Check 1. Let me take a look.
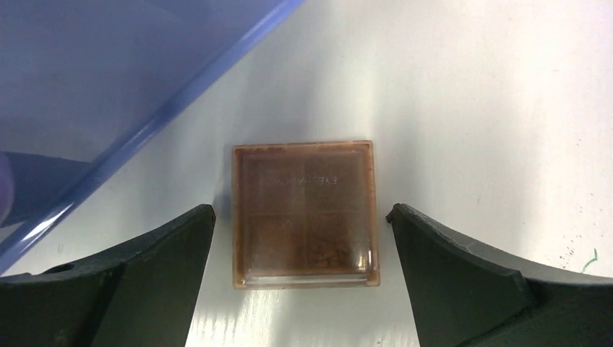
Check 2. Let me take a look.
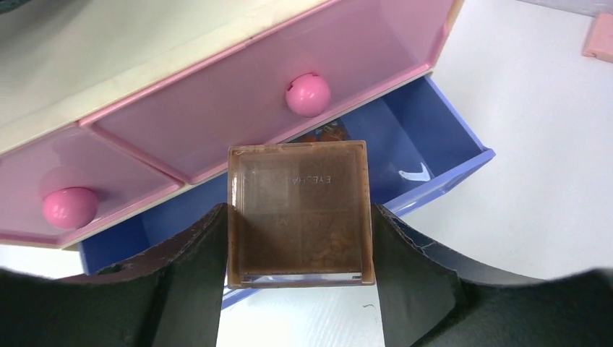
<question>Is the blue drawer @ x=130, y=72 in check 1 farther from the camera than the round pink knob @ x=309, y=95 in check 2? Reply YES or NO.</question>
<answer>YES.</answer>
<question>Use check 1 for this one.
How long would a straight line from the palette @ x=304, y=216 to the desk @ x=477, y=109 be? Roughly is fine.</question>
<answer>About 10cm.</answer>
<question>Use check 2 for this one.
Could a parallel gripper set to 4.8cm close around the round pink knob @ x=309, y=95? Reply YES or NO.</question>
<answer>YES.</answer>
